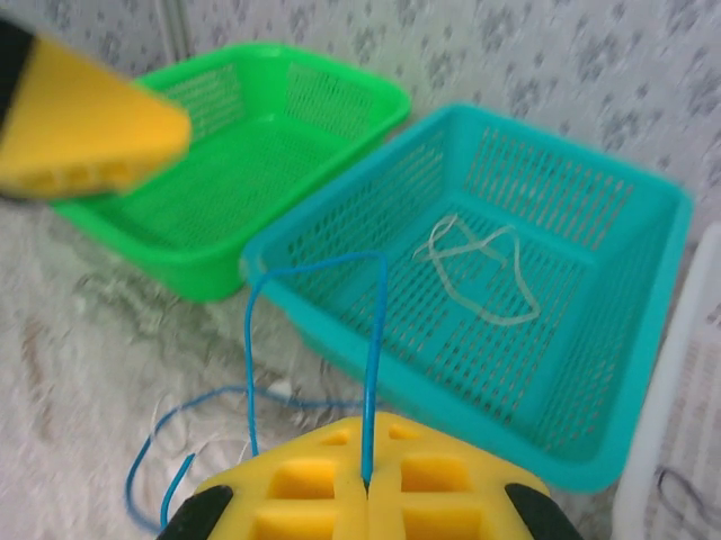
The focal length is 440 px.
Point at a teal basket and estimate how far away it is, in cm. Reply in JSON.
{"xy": [544, 393], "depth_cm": 36.0}
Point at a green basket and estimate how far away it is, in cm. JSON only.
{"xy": [284, 117], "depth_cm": 61.7}
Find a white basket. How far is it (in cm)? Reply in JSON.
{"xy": [679, 426], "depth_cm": 34.9}
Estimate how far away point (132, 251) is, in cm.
30.7
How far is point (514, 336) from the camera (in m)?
0.40
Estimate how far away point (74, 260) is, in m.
0.42
